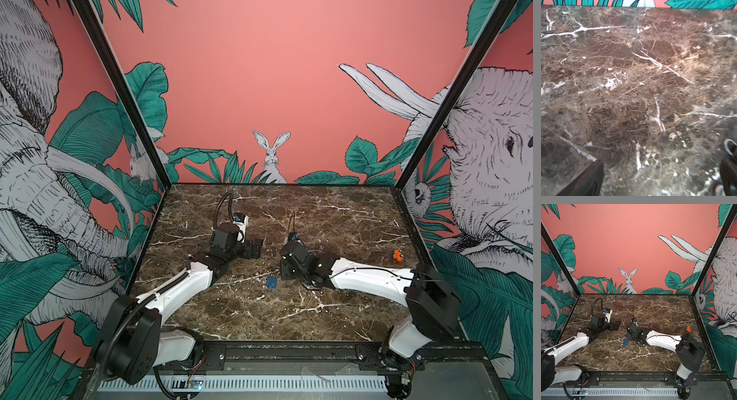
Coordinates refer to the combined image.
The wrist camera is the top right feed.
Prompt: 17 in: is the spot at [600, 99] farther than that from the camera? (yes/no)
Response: no

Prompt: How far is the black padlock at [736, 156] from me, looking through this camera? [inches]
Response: Roughly 7.9 in from the viewpoint.

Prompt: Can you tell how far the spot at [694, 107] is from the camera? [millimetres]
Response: 251 mm.

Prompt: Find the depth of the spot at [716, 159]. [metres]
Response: Maybe 0.209 m.

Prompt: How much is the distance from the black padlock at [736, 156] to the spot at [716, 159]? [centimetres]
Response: Somewhere around 3.8 cm.

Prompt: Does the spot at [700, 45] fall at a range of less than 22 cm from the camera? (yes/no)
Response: no

